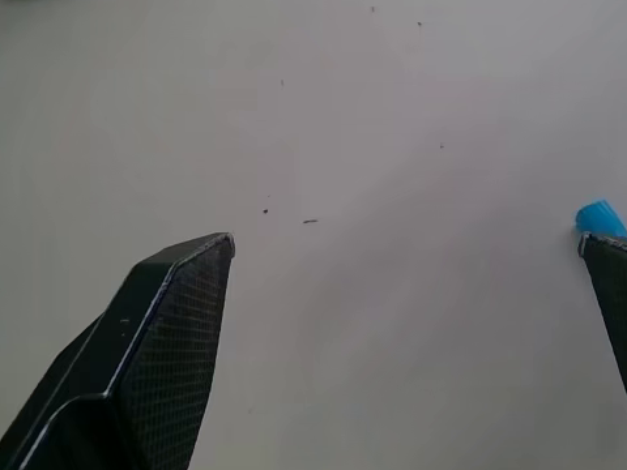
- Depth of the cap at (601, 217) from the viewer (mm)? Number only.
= 162
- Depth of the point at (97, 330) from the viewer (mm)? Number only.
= 66
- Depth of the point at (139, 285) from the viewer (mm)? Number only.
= 73
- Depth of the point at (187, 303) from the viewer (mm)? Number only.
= 79
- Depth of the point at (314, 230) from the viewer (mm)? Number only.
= 189
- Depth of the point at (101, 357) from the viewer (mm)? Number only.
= 63
